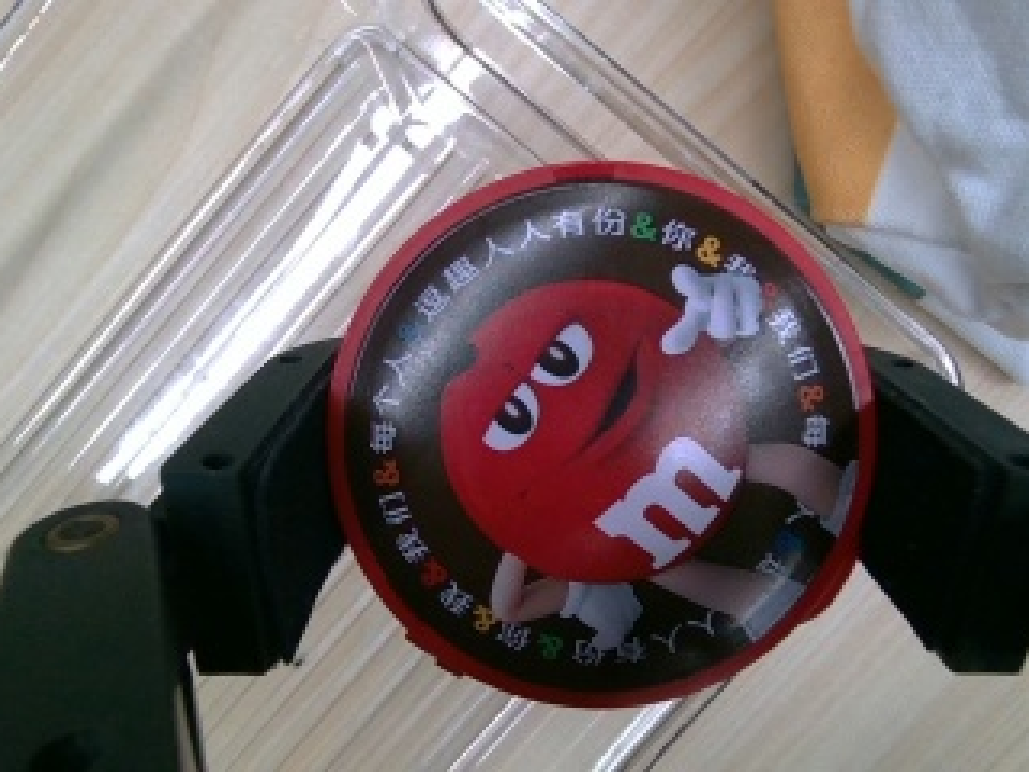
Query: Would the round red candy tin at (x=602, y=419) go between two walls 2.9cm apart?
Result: No.
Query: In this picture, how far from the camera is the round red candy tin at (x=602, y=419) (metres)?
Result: 0.081
